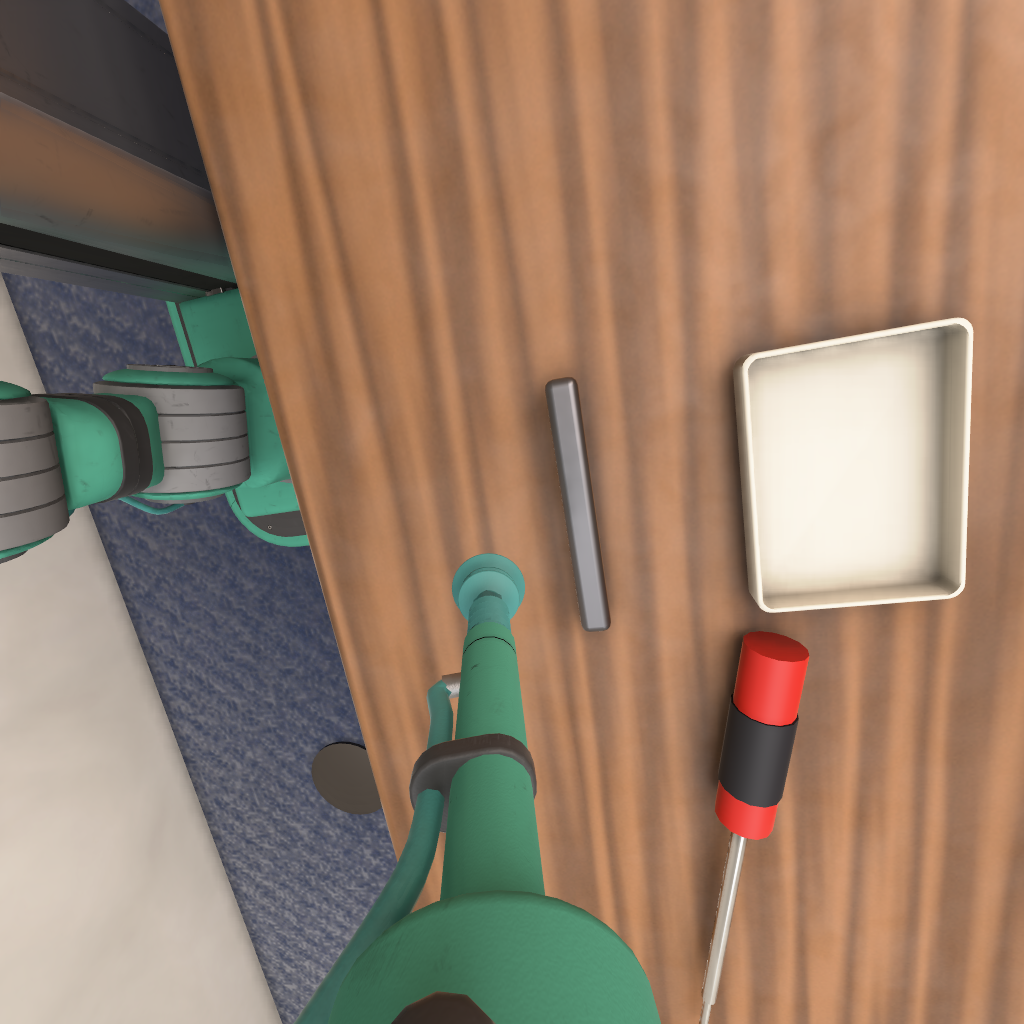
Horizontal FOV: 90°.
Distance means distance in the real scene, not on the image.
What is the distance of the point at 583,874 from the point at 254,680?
1177 millimetres

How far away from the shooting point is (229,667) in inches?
51.25

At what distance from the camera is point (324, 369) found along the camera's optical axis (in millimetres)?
310

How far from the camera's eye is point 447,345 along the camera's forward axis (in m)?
0.29

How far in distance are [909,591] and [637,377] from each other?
0.19 metres

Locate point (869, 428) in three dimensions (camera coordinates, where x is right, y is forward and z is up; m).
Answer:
(0.188, 0.266, 0.044)

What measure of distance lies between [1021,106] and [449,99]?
26.4 centimetres

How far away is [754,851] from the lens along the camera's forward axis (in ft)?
1.14

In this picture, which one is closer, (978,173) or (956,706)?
(978,173)

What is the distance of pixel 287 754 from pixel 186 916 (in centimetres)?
52.4

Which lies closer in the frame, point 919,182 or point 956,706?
point 919,182

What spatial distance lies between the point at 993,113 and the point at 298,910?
6.667 feet

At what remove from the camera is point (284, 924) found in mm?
1516

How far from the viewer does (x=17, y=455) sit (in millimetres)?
301

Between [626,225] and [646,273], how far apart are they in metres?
0.03

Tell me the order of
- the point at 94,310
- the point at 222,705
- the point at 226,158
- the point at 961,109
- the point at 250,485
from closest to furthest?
the point at 961,109
the point at 226,158
the point at 250,485
the point at 94,310
the point at 222,705

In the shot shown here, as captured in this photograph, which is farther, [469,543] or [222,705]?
[222,705]

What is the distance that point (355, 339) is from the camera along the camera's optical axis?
0.30 meters

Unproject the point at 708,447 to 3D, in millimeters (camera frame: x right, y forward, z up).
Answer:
(110, 285, 36)

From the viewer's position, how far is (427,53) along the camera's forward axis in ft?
0.85

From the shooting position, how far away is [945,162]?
0.772ft

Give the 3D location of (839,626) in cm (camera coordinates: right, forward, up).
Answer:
(19.2, 29.8, -6.7)

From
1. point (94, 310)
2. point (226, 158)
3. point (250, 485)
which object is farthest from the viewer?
point (94, 310)
